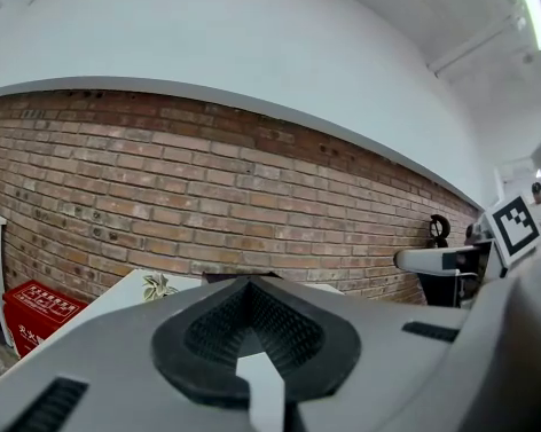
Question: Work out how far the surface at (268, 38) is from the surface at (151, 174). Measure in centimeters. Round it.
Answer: 78 centimeters

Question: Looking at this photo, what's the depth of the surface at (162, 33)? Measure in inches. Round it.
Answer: 15 inches

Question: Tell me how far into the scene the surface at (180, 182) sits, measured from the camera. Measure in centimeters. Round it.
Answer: 58 centimeters

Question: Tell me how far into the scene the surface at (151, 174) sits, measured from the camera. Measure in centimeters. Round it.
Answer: 54 centimeters

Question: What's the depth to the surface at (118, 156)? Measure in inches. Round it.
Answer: 19 inches

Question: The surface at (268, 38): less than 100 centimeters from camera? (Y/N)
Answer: Y

